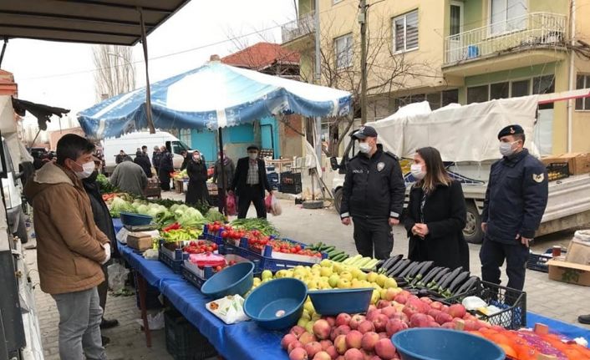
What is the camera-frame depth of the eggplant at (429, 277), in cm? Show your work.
Edge pixels: (418, 287), (440, 267)
Physical size across the line of sight ≈ 20.2 cm
Size in pixels = √((440 - 418)² + (287 - 267)²) = 30 px
Focal length ≈ 430 px
Distance = focal length · physical size / size in pixels = 430 · 20.2 / 30 = 289.5 cm
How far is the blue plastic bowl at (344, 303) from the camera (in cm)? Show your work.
Edge pixels: (307, 294), (373, 292)
Physical size across the line of sight ≈ 35.2 cm
Size in pixels = √((373 - 307)² + (294 - 292)²) = 66 px
Distance = focal length · physical size / size in pixels = 430 · 35.2 / 66 = 229.3 cm
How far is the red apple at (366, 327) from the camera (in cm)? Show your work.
Edge pixels: (357, 328), (375, 328)
Physical size across the line of sight ≈ 8.8 cm
Size in pixels = 375 - 357 = 18 px
Distance = focal length · physical size / size in pixels = 430 · 8.8 / 18 = 210.2 cm
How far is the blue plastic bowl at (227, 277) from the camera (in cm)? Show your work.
Edge pixels: (201, 285), (253, 278)
Physical size across the line of sight ≈ 37.3 cm
Size in pixels = √((253 - 201)² + (285 - 278)²) = 52 px
Distance = focal length · physical size / size in pixels = 430 · 37.3 / 52 = 308.4 cm
